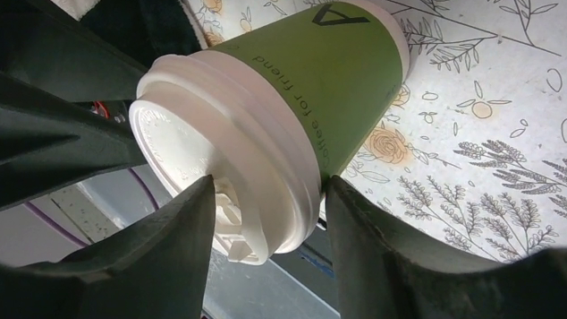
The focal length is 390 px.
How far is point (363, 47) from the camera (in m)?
0.166
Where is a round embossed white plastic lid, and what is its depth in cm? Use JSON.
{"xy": [216, 127], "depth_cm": 12.1}
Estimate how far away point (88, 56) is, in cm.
19.2
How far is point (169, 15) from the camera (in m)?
0.286
